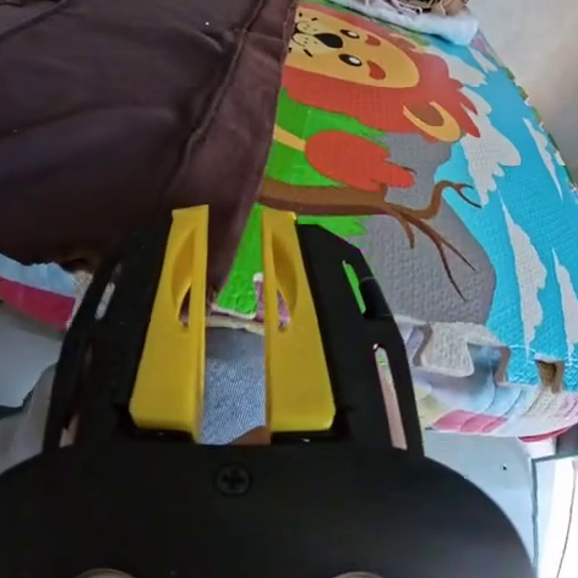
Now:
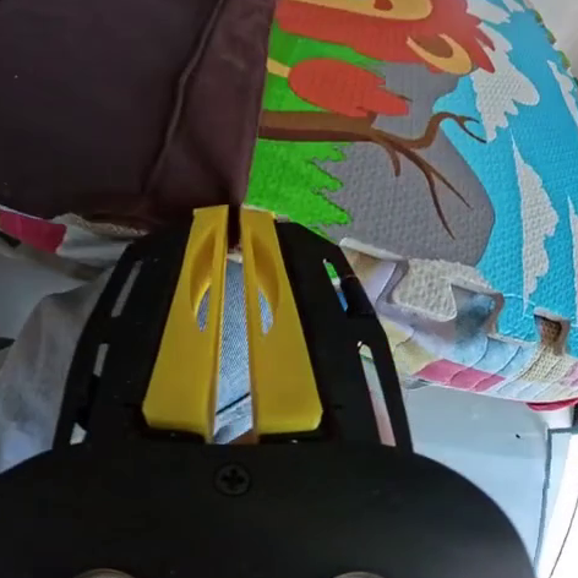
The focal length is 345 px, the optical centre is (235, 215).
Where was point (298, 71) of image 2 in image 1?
[313, 144]
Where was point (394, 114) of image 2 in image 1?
[402, 186]
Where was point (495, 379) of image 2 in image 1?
[499, 420]
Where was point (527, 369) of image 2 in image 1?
[528, 408]
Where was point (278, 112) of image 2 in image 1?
[299, 186]
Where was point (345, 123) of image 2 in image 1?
[362, 196]
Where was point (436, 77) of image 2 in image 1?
[433, 146]
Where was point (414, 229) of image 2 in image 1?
[432, 296]
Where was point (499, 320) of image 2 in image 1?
[507, 369]
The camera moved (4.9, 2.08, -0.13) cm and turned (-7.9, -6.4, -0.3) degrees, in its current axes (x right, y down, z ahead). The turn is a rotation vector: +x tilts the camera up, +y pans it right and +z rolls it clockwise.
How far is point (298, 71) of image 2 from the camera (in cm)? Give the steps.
In image 1: (313, 144)
Lens distortion: too large to triangulate
Depth by eye: about 28.8 cm
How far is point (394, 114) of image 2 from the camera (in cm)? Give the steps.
In image 1: (402, 186)
Lens distortion: too large to triangulate
Depth by eye: about 27.1 cm
